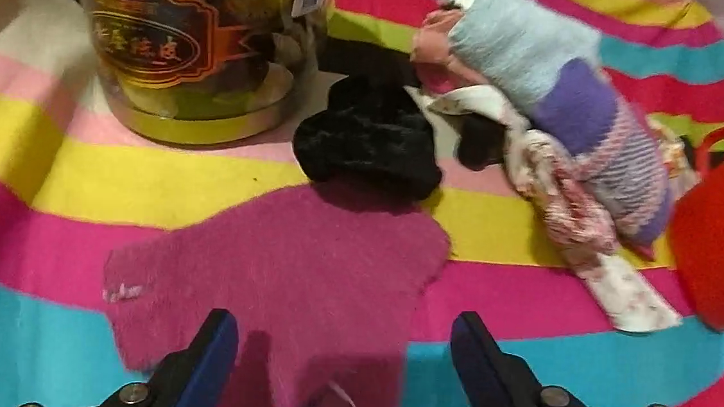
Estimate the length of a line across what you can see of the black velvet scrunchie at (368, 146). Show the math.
Actual size ≈ 5.8 cm
Edges: (303, 121), (436, 150)
Apparent size = √((436 - 303)² + (150 - 121)²) = 136 px
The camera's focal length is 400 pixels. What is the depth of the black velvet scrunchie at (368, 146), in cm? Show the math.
Depth = focal length · actual size / apparent size = 400 · 5.8 / 136 = 17.1 cm
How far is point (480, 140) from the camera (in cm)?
21.6
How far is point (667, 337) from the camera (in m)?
0.200
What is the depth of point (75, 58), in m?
0.178
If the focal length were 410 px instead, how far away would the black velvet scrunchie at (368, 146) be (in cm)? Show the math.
Depth = focal length · actual size / apparent size = 410 · 5.8 / 136 = 17.5 cm
